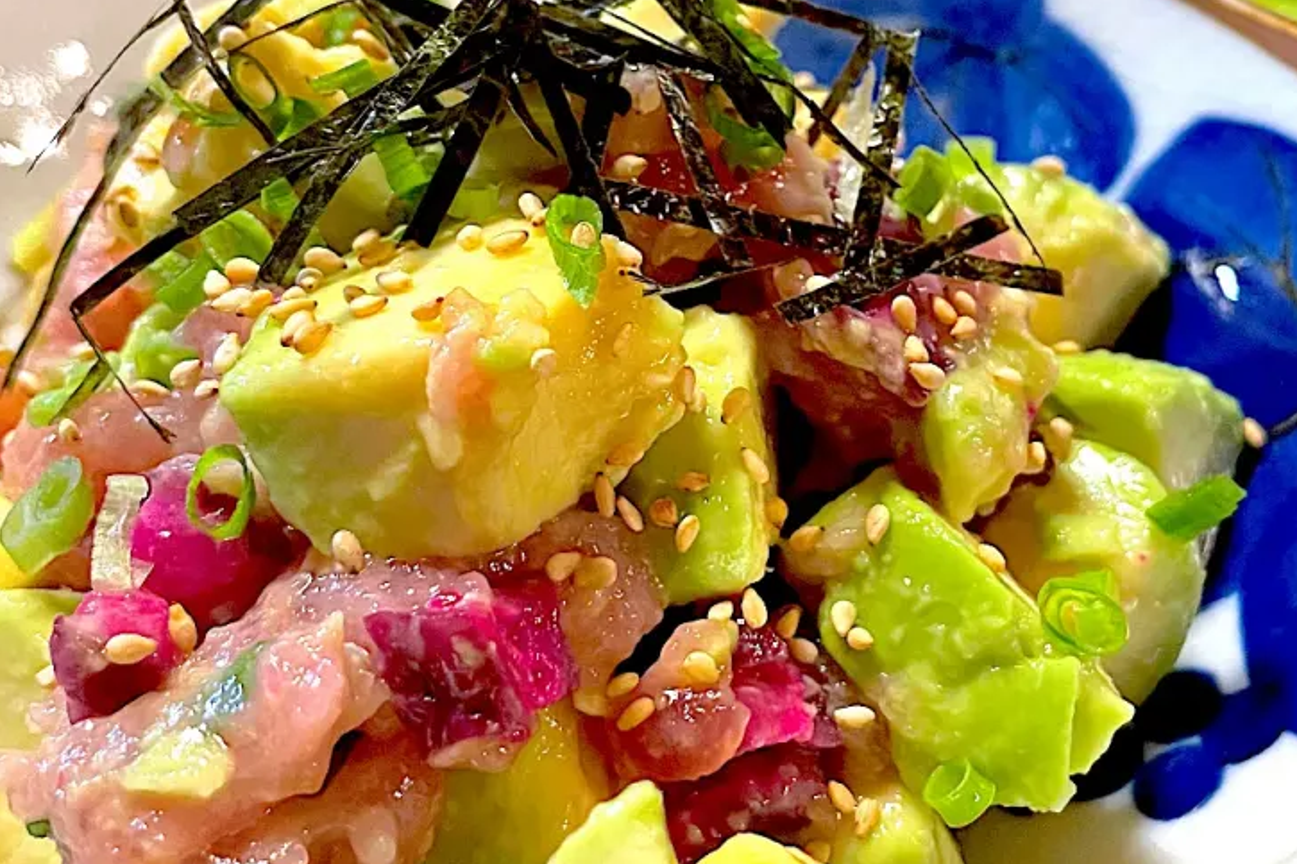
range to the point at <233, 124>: 9.2 inches
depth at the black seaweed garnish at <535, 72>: 8.9 inches
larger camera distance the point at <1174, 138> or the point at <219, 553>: The point at <1174, 138>
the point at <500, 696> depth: 8.0 inches
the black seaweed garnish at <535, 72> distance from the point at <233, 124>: 1.1 inches
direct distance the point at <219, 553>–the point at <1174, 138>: 4.1 inches
